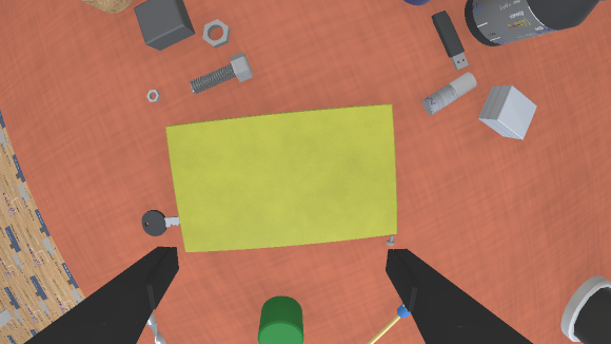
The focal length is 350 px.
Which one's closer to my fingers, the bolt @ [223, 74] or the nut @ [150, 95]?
The bolt.
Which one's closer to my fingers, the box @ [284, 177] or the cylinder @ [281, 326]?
The box.
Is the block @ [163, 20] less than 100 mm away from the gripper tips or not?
No.
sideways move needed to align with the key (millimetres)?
Left 109 mm.
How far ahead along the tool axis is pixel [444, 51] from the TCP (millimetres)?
Roughly 142 mm.
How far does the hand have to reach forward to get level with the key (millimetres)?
Roughly 138 mm.
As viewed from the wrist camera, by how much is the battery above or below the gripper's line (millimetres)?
Up 75 mm.
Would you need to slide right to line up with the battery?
Yes.
